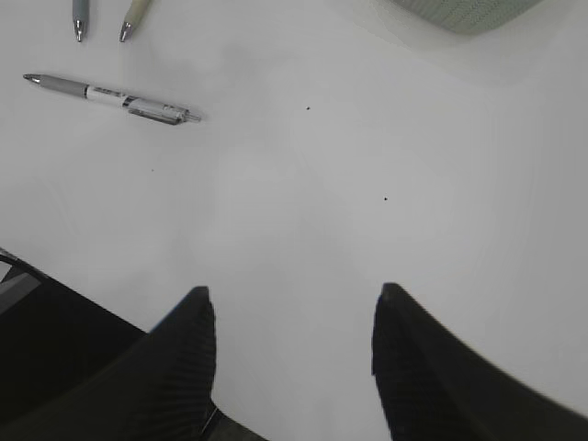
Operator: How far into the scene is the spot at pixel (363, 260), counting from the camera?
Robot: 38.5cm
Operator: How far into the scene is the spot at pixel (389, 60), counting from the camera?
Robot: 40.3cm
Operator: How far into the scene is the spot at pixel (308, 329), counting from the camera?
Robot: 37.7cm
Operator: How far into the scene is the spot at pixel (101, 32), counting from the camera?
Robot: 39.5cm
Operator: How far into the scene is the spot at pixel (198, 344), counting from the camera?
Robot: 10.1cm
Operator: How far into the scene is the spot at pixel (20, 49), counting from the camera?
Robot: 39.0cm
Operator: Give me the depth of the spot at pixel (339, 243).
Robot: 38.5cm
